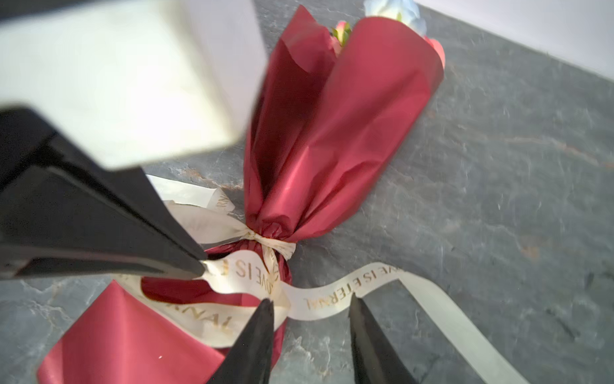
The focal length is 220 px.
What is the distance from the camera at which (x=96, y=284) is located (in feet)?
0.767

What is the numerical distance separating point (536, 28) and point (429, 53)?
304 mm

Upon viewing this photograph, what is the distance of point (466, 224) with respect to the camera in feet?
0.790

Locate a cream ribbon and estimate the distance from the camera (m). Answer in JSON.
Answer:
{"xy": [333, 295], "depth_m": 0.221}

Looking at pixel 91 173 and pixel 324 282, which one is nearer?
pixel 91 173

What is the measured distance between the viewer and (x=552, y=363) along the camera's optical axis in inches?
7.66

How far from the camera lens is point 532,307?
210 millimetres

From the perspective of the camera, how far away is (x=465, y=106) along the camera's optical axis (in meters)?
0.300

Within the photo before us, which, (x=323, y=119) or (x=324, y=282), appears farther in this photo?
(x=324, y=282)

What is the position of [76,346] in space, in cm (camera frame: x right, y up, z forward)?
(-15.1, -9.5, 15.4)

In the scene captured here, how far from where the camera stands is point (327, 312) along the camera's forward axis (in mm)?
215

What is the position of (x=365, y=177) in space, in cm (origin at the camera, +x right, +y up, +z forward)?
(5.5, 1.3, 20.7)

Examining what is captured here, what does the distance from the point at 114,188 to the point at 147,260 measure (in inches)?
1.21

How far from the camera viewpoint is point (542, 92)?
30.5 centimetres

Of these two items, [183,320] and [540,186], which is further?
[540,186]

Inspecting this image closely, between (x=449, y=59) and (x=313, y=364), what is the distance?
0.418 m

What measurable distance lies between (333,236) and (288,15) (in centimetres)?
37.5

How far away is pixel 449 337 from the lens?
20.4 centimetres
